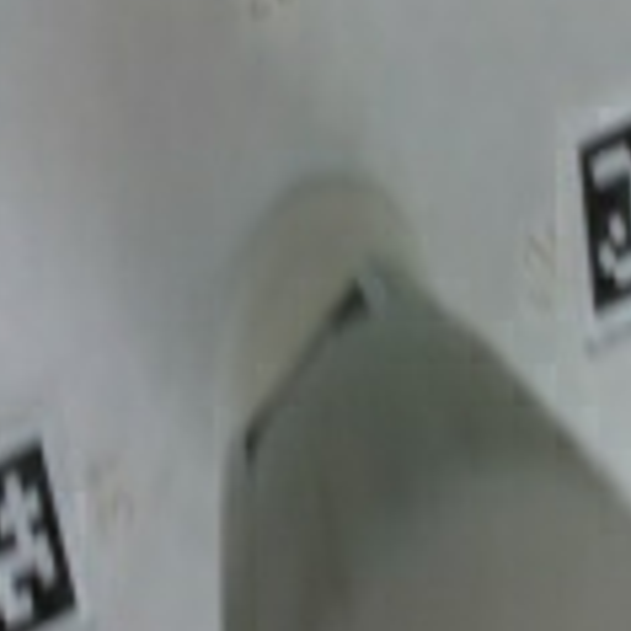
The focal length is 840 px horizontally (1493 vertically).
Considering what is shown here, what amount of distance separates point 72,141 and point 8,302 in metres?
0.020

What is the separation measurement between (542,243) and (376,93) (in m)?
0.037

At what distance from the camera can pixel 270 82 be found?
0.151 meters

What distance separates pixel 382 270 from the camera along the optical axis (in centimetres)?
14.9

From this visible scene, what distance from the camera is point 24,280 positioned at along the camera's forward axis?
0.153 meters

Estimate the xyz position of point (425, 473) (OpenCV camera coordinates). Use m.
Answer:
(0.008, 0.007, 0.065)

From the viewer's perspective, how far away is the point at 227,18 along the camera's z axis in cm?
14.8

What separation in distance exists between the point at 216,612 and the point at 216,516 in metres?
0.011

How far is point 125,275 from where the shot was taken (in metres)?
0.154

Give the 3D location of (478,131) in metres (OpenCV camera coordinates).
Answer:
(0.030, -0.019, 0.156)

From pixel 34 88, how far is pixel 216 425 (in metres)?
0.046

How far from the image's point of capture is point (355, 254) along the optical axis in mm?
149

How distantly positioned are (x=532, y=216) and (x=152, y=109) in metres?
0.071

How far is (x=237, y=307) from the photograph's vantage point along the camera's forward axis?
15.7 cm

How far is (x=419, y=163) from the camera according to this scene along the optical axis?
0.156m

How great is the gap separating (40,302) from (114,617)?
37 mm

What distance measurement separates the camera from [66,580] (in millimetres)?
163

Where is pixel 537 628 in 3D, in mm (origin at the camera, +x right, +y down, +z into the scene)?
(16, 13, 60)
